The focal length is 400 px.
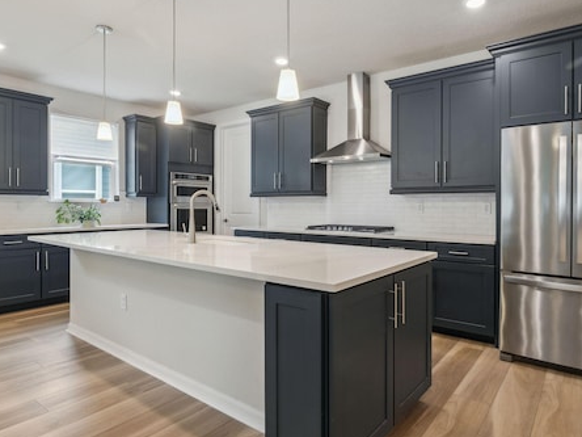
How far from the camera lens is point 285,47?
401cm

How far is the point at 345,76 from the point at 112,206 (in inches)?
150

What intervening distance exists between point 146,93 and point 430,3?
13.3ft

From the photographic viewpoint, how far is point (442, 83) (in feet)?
12.6

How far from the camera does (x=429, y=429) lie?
2.10m

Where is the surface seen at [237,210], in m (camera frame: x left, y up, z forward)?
(0.85, 0.13, 6.53)

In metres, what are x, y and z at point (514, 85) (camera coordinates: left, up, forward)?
(-1.74, 1.03, 3.01)

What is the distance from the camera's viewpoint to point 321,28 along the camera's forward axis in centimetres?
351

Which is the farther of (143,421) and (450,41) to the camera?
(450,41)

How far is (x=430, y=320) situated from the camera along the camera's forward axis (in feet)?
7.88

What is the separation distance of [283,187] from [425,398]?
3376 millimetres

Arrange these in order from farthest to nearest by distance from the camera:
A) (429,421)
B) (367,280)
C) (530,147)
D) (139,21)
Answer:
(139,21), (530,147), (429,421), (367,280)

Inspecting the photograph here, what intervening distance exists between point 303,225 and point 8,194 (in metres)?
3.60

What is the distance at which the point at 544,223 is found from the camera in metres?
2.83

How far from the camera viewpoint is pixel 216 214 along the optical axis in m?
6.68

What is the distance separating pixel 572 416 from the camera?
218 centimetres

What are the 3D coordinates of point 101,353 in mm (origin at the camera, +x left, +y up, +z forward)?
(1515, -1086, 3274)

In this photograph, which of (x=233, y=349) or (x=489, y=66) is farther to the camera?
(x=489, y=66)

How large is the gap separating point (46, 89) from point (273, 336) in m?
5.20

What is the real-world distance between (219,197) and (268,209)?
1044 mm

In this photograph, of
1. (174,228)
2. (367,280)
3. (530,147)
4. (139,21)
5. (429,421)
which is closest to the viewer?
(367,280)

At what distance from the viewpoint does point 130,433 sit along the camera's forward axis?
7.01 ft

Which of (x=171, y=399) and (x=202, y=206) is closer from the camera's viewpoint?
(x=171, y=399)
